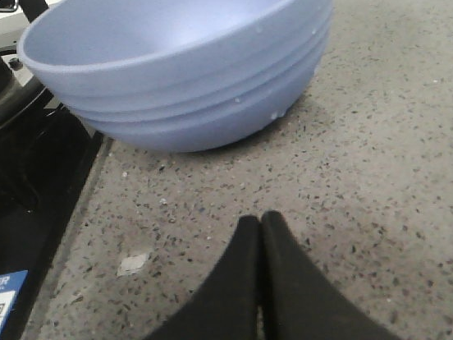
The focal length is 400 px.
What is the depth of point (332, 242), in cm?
14.7
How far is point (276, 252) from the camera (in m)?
0.090
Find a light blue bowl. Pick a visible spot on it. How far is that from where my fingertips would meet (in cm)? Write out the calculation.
Where the fingertips would meet: pixel (264, 243), depth ≈ 11.7 cm
Light blue bowl: pixel (180, 52), depth ≈ 13.0 cm
Forward = object depth - fingertip depth = 13.0 - 11.7 = 1.3 cm
Right of the fingertips ≈ -2.7 cm
Down from the fingertips ≈ -5.8 cm
Total distance = √(forward² + right² + down²) = √(1.3² + (-2.7)² + (-5.8)²) = 6.5 cm
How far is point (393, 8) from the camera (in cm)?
28.3
